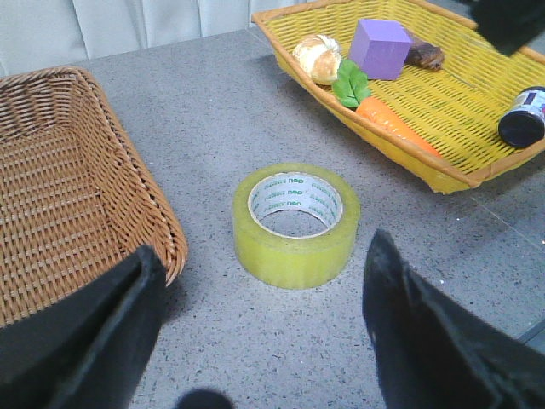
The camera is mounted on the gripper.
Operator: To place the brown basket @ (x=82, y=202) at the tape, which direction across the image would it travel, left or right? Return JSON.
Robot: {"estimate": "right"}
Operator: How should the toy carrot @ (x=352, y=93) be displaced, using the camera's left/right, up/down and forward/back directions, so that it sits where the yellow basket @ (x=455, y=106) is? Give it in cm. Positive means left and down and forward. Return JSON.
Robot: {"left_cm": -14.4, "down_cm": 0.8, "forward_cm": 4.4}
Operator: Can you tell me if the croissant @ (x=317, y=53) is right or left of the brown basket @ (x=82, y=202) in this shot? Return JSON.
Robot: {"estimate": "right"}
